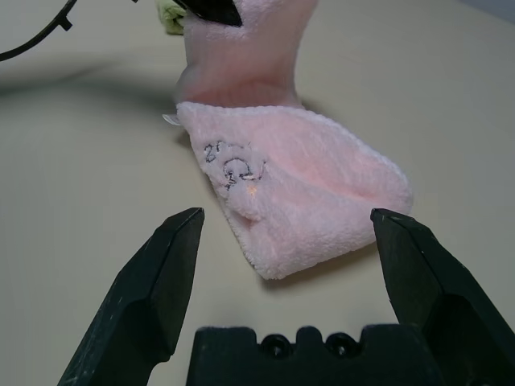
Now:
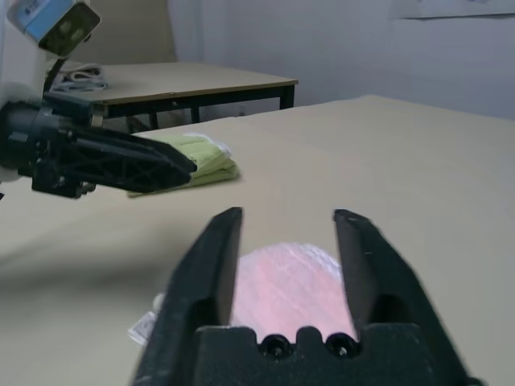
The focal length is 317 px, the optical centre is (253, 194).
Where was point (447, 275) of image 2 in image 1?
[415, 147]
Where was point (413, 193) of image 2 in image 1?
[420, 89]
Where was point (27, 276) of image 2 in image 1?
[61, 65]
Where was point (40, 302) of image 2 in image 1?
[72, 84]
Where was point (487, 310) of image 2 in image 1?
[434, 173]
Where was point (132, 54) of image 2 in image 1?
out of view
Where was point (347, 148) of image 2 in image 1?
[376, 41]
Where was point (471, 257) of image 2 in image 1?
[444, 142]
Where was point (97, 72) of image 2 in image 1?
out of view
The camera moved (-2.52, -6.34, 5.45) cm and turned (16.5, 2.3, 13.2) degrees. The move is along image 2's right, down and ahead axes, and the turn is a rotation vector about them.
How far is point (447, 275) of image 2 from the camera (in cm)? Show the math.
In image 1: (415, 147)
Lens distortion: small
Corrected for the turn = (415, 147) rotated by (-16.5, -2.3, -13.2) degrees = (393, 205)
Disparity in y = 205 - 275 = -70 px
Pixels from centre = 205 - 194 = 11 px
Depth = (focal length · move down - pixels from centre · move ahead) / disparity = (317 · (-6.34) - 11 · 5.45) / (-70) = (-2009.78 - 59.95) / (-70) = -2069.73 / (-70) = 29.6 cm
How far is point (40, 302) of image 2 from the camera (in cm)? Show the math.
In image 1: (72, 84)
Lens distortion: small
Corrected for the turn = (72, 84) rotated by (-16.5, -2.3, -13.2) degrees = (52, 221)
Disparity in y = 221 - 302 = -81 px
Pixels from centre = 221 - 194 = 27 px
Depth = (focal length · move down - pixels from centre · move ahead) / disparity = (317 · (-6.34) - 27 · 5.45) / (-81) = (-2009.78 - 147.15) / (-81) = -2156.93 / (-81) = 26.6 cm
